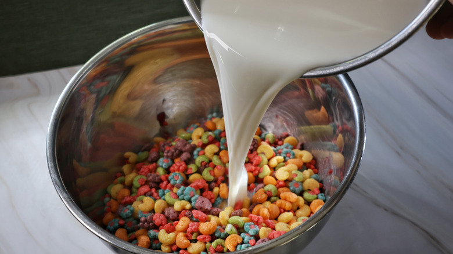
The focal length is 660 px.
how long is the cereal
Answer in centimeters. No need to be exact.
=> 17
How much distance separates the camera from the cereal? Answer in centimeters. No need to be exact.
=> 52
